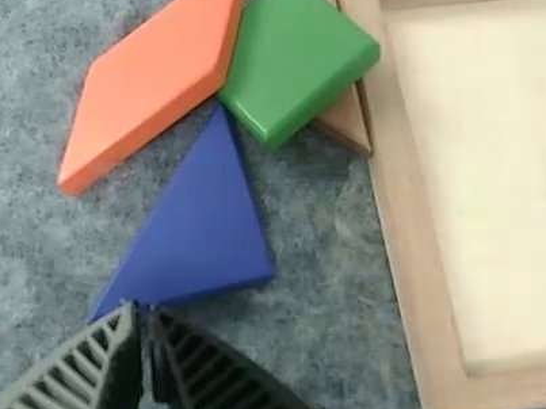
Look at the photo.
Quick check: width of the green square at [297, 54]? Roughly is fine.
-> 4 cm
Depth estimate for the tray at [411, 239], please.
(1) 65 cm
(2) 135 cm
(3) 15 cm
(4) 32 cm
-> (3)
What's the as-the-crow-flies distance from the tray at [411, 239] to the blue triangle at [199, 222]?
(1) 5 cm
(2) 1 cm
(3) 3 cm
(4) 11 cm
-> (1)
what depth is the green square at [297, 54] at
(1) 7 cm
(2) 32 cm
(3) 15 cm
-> (3)
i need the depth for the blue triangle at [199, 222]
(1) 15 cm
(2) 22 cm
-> (1)
